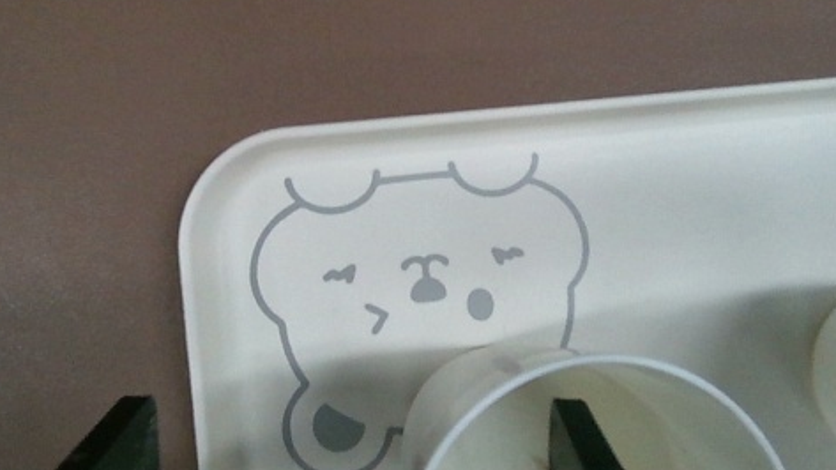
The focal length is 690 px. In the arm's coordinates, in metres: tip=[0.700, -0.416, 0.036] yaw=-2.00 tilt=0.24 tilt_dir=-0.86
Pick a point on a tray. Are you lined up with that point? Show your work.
Tray: pixel (691, 228)
Where the gripper would land: (348, 407)
Error right in the image ≈ 0.110 m
Error up in the image ≈ 0.051 m
Image right, in the arm's axes = (cos(yaw), sin(yaw)) = (cos(-2.00), sin(-2.00)) = (-0.416, -0.909)
Image up, in the arm's axes = (-sin(yaw), cos(yaw)) = (0.909, -0.416)
Move = error right × image right + error up × image up = 0.110 × (-0.416, -0.909) + 0.051 × (0.909, -0.416) = (0.001, -0.121) m
Target = tip + move = (0.700, -0.416) + (0.001, -0.121) = (0.701, -0.537) m
Length of the move = √(0.001² + (-0.121)²) = 0.121 m
Lined up (within 0.02 m)? 0.121 ≥ 0.02, so no
